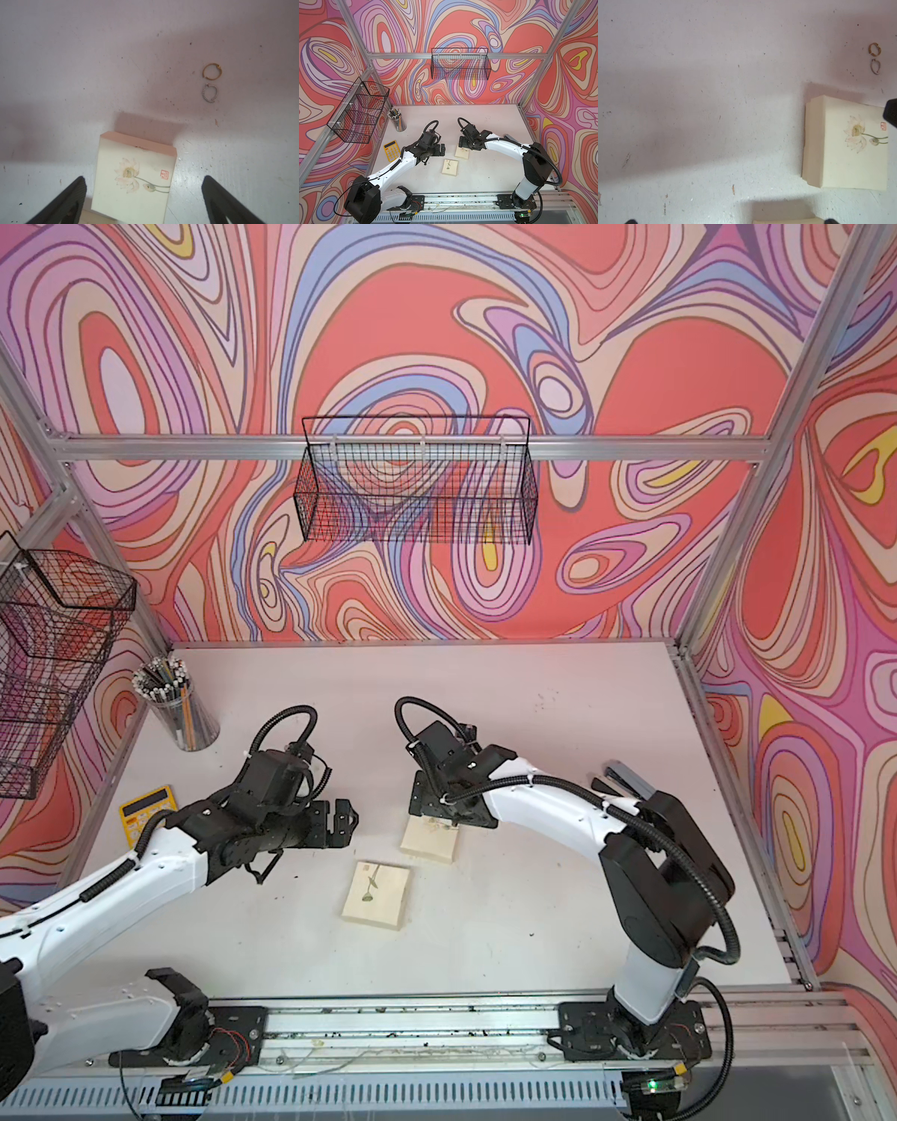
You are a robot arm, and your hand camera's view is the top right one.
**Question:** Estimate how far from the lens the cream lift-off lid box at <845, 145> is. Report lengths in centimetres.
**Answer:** 19.4 centimetres

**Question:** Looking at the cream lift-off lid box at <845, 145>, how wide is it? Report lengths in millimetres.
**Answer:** 91 millimetres

